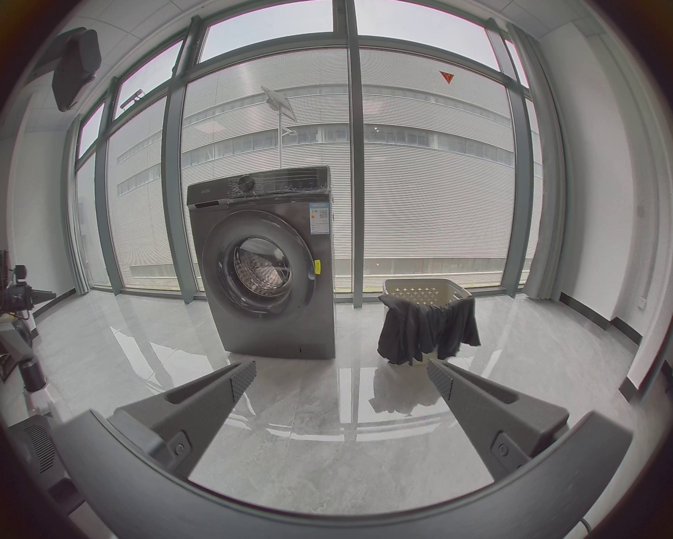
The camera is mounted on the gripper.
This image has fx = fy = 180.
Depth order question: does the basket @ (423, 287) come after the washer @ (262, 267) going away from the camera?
Yes.
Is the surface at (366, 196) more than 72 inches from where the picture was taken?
No.
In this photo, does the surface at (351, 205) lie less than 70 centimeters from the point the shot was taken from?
No.
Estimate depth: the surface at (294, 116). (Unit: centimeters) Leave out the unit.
101.1
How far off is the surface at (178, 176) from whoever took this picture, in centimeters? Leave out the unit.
109.6
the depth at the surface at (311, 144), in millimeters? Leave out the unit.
1081
